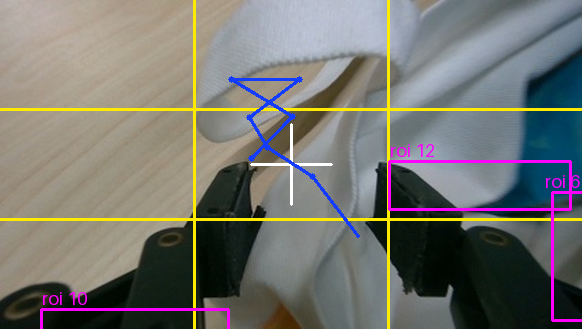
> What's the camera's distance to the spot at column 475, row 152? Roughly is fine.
7in
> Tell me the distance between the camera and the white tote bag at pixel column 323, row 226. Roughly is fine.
5in
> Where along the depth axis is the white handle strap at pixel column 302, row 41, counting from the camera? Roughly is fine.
4in
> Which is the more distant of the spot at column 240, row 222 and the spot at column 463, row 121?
the spot at column 463, row 121
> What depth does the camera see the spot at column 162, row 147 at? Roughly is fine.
7in
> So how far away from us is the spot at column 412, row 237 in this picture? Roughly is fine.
3in
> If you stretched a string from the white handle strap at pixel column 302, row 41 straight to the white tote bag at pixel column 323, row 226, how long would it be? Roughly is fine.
3in
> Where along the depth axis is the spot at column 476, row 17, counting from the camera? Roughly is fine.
6in
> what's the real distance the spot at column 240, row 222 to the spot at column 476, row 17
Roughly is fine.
6in
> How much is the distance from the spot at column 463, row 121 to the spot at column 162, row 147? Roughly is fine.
7in
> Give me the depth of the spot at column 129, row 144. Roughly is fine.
7in
